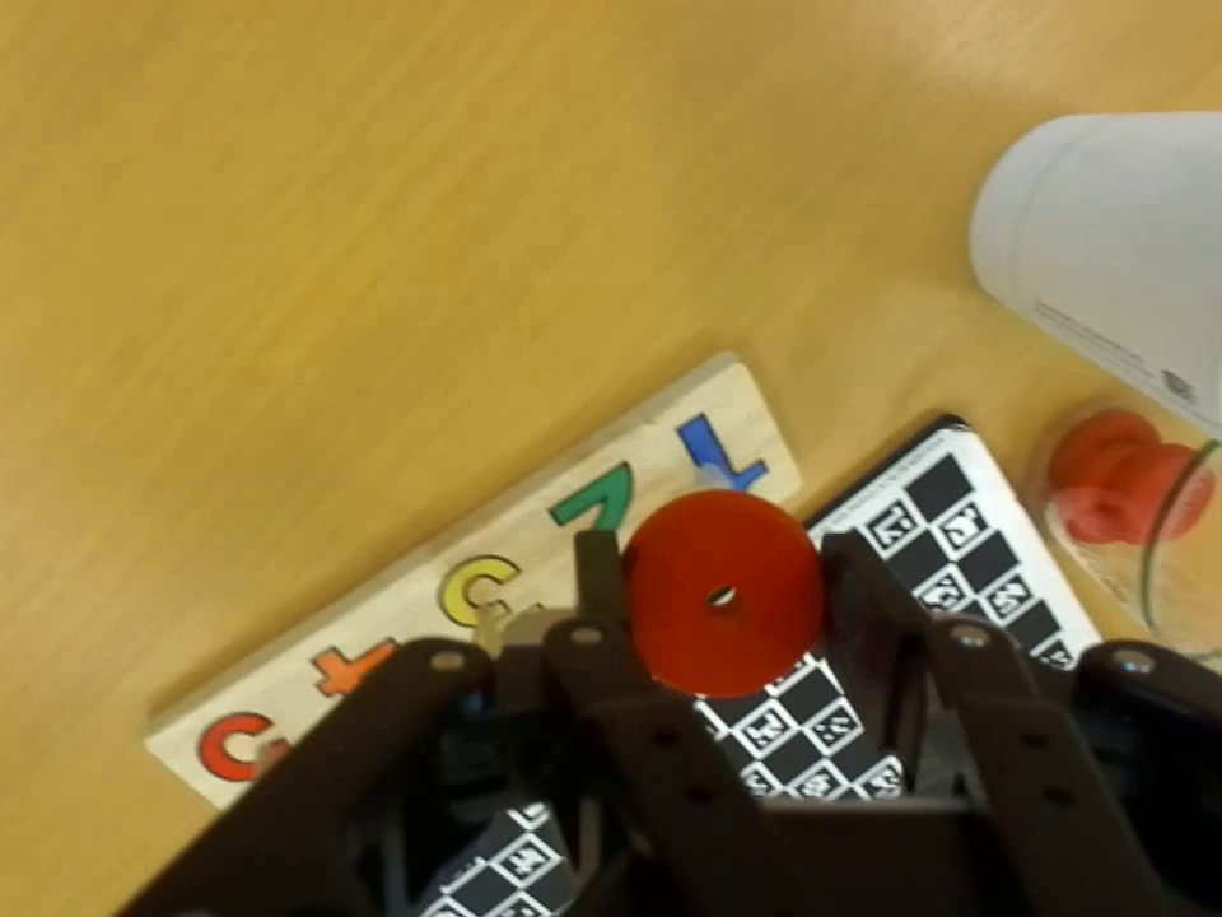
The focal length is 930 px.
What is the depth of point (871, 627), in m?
0.141
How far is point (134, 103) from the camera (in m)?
0.221
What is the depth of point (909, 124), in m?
0.269
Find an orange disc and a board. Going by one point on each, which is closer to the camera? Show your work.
Orange disc: pixel (722, 564), depth ≈ 16.5 cm
Board: pixel (694, 437), depth ≈ 28.3 cm
Compare the depths: 16.5 < 28.3
Answer: orange disc
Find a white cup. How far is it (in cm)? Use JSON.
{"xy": [1169, 227], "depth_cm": 21.3}
